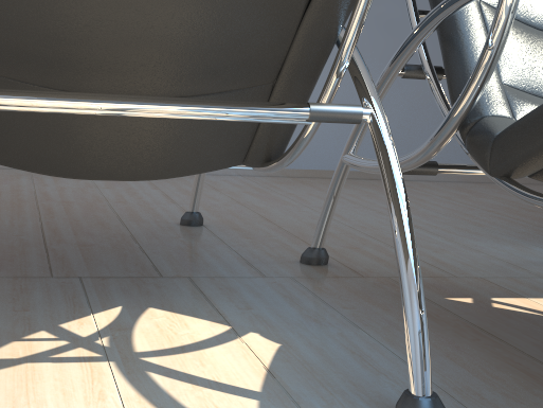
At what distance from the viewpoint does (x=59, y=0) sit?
1.39 m

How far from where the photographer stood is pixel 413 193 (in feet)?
14.0

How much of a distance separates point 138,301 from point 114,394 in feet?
1.87

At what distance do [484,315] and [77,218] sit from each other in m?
1.44

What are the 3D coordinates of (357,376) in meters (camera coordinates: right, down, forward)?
(0.14, 0.28, 1.53)

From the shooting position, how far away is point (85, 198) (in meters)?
3.44

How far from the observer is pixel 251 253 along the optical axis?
2545mm

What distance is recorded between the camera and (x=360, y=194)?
409 cm

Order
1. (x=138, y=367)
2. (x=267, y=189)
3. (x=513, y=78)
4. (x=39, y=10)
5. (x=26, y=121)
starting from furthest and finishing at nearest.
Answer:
(x=267, y=189)
(x=513, y=78)
(x=26, y=121)
(x=138, y=367)
(x=39, y=10)

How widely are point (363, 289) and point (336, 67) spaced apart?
0.81 meters

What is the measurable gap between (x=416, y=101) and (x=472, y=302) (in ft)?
9.13

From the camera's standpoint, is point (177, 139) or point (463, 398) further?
point (177, 139)

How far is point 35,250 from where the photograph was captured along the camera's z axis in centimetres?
241

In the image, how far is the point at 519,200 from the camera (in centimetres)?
421

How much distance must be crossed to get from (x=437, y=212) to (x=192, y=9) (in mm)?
2353

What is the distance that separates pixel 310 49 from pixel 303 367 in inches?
21.2

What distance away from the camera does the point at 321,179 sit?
4.63 metres

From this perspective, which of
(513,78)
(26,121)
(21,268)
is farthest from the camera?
(21,268)

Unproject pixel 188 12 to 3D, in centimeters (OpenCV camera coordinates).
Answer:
(-13, -30, 144)

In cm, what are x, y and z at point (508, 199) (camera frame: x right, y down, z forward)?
(106, -2, 422)

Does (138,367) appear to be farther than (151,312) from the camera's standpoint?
No

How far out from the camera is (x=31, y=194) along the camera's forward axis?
11.4 ft
